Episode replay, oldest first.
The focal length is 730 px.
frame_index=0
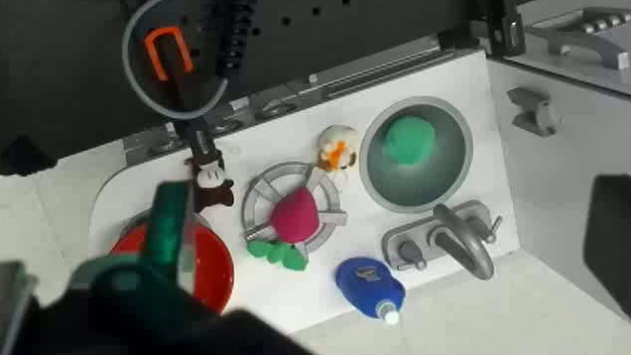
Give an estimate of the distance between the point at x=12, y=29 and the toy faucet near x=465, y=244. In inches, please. 26.6
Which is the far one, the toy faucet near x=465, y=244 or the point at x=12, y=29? toy faucet near x=465, y=244
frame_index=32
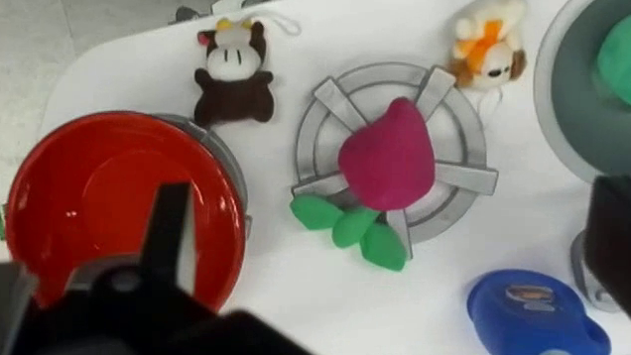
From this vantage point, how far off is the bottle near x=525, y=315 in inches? 18.6
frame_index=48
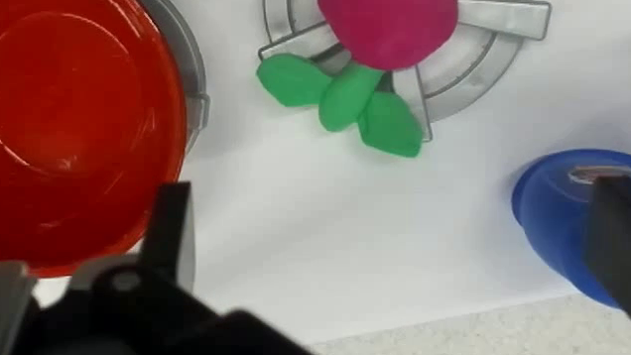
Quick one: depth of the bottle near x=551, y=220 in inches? 13.1
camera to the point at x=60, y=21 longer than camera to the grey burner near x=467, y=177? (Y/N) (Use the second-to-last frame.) Y
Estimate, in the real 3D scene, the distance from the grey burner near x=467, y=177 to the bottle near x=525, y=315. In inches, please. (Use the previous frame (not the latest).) 3.9
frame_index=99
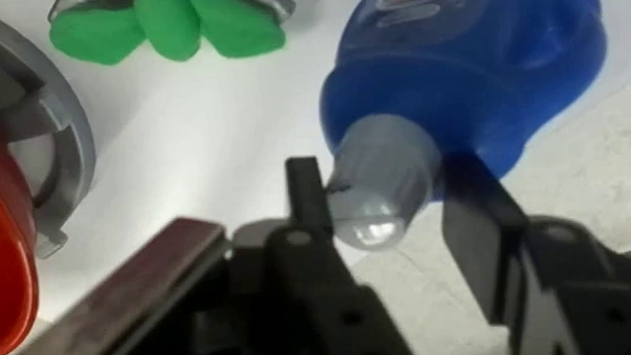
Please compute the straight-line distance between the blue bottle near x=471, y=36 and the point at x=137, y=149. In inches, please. 8.0
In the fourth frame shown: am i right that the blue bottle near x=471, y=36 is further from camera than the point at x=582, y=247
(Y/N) Y
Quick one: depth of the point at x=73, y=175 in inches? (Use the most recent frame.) 13.5
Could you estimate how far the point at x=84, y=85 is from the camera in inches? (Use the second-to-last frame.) 14.8
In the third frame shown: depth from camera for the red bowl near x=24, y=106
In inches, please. 15.0
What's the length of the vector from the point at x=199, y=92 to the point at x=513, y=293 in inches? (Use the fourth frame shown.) 8.8
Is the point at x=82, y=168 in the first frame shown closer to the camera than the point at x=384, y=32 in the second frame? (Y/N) N
